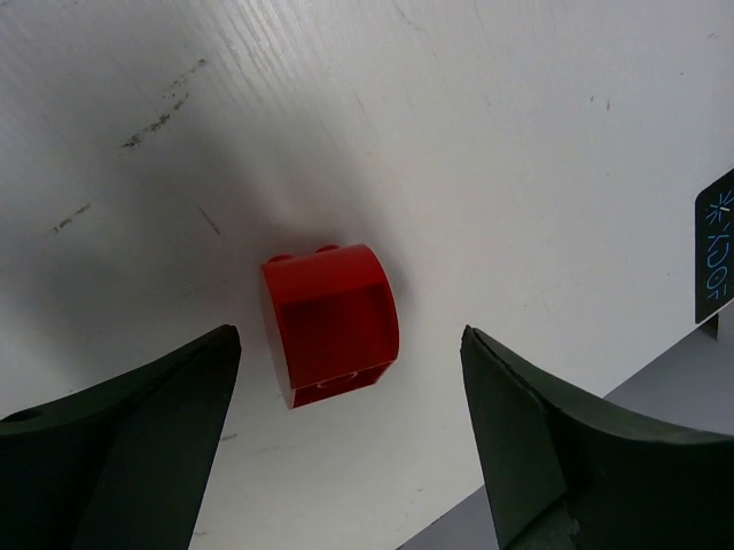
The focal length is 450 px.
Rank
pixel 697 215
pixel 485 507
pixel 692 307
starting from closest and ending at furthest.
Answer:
pixel 697 215
pixel 692 307
pixel 485 507

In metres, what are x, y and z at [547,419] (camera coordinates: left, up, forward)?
(-0.031, -0.024, 0.077)

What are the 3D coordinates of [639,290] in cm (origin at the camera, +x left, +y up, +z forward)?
(-15.6, -0.5, 25.5)

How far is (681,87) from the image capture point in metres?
0.190

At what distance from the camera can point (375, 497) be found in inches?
10.25

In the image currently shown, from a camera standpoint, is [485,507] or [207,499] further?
[485,507]

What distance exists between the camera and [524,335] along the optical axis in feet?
0.774

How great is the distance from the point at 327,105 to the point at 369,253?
0.161 ft

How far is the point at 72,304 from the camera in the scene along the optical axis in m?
0.141

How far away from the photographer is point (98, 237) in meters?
0.134

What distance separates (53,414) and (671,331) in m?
0.336

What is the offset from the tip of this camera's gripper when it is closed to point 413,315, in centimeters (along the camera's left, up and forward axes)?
(-2.7, 0.2, 4.9)

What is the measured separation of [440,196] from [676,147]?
12.5 cm

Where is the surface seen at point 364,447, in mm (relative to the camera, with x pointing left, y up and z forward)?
(2, -86, 233)

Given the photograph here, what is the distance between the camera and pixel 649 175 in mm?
211

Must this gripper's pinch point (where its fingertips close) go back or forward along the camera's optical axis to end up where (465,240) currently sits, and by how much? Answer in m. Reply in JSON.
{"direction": "forward", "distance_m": 0.038}

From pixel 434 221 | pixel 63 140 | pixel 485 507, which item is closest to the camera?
pixel 63 140

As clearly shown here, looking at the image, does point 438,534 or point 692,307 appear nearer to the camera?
point 692,307

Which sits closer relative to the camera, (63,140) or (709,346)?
(63,140)

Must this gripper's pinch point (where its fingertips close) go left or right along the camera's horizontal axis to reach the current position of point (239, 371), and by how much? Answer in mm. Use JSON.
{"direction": "left", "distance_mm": 45}

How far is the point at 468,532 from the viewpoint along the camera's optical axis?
0.325 m

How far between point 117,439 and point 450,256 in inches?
5.60

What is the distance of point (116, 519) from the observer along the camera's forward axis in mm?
77

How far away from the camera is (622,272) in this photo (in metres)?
0.240

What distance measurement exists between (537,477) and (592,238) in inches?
6.58

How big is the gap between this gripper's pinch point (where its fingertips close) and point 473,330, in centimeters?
4.1

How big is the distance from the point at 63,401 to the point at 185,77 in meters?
0.088
